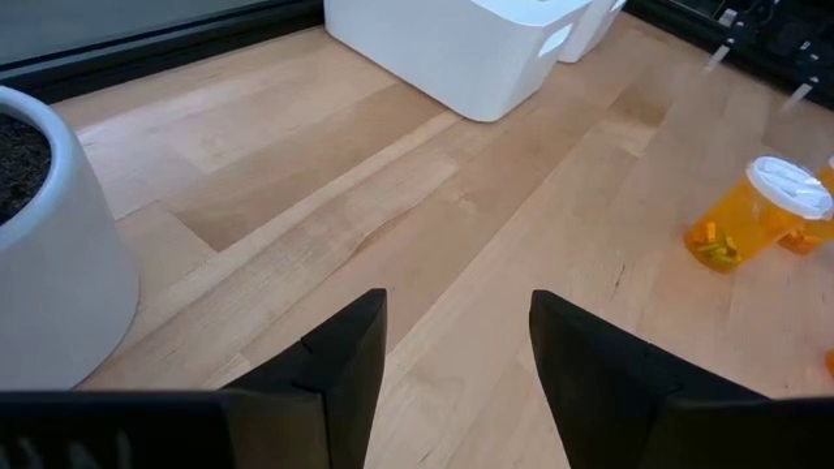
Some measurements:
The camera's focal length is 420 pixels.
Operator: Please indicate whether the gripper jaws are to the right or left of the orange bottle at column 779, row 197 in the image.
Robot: Left.
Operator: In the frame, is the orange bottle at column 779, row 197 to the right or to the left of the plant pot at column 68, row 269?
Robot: Right.
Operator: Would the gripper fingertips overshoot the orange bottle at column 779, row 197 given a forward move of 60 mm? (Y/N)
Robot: N.
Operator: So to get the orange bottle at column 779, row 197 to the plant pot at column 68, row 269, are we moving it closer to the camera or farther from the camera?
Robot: Closer.
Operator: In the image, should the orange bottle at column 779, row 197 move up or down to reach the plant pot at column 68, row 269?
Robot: Down.
